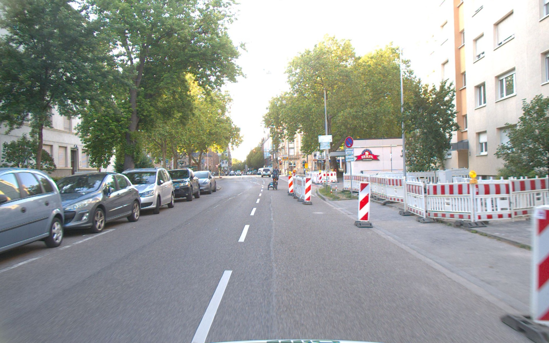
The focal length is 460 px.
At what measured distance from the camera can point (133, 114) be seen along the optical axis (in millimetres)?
30617

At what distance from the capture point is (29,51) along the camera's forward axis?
1834 cm

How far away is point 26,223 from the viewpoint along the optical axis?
8429 millimetres

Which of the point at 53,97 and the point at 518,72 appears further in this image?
the point at 518,72

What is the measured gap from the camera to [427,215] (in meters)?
13.5

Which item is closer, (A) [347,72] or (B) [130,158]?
(B) [130,158]

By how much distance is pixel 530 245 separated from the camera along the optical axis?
859 centimetres

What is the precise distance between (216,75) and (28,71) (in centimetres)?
1537

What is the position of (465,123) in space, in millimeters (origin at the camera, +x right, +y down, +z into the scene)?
(13000, -2993, 32100)

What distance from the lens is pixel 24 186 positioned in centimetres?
878

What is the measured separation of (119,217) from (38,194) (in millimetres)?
4158

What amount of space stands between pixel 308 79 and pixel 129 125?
3459 cm

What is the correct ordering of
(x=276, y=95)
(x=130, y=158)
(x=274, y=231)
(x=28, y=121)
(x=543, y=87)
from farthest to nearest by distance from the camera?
(x=276, y=95), (x=130, y=158), (x=543, y=87), (x=28, y=121), (x=274, y=231)

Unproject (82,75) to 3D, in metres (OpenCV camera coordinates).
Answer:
(-7.48, -3.41, 17.61)

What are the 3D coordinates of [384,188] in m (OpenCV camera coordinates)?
(4.67, 0.82, 20.37)

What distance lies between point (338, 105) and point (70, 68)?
43.6 meters

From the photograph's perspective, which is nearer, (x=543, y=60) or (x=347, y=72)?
(x=543, y=60)

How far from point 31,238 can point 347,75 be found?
51368 millimetres

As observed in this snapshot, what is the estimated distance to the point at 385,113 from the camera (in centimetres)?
5791

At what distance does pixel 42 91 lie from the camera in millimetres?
18263

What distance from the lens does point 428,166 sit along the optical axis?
1370 inches

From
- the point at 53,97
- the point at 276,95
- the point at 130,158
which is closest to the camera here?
the point at 53,97

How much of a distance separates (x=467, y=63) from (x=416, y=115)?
20.1 feet
